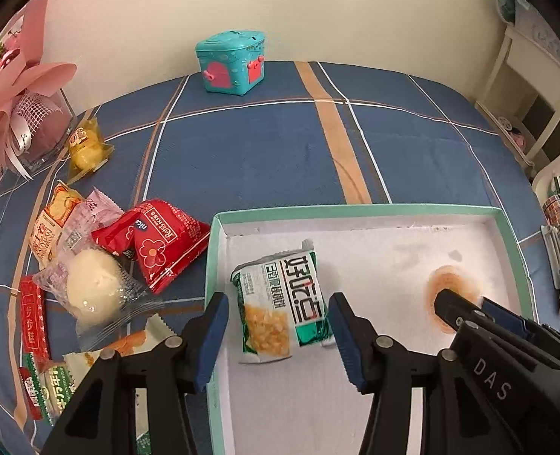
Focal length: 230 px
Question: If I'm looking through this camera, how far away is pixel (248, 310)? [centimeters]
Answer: 12.7 cm.

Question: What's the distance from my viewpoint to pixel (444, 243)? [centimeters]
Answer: 17.8 cm.

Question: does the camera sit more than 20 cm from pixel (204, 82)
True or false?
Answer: True.

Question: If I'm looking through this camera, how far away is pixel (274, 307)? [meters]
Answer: 0.127 m.

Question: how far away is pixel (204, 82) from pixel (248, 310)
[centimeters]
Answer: 31.6 cm.

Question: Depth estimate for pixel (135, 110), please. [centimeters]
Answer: 28.3 cm.

